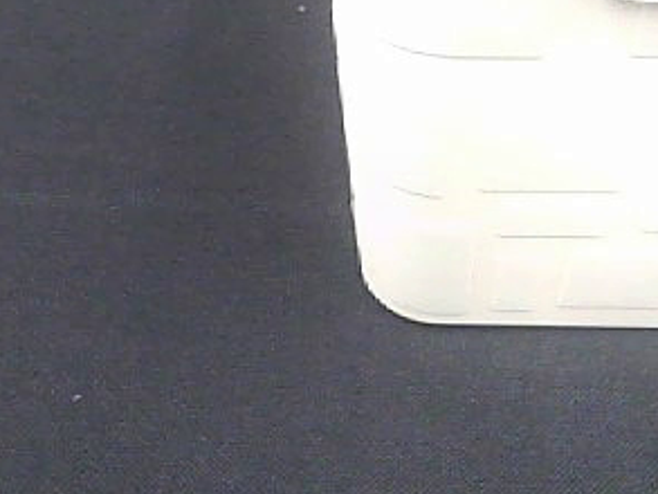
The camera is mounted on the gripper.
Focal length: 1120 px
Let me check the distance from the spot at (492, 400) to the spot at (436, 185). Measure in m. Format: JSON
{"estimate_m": 0.095}
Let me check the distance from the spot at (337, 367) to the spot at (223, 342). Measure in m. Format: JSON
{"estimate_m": 0.047}
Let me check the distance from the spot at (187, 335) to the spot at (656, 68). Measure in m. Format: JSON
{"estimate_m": 0.212}
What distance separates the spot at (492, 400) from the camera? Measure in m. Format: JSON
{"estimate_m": 0.428}
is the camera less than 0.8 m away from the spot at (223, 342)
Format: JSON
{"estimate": true}
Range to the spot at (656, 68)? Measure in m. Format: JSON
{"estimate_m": 0.336}
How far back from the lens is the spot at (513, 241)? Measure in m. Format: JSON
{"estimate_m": 0.405}
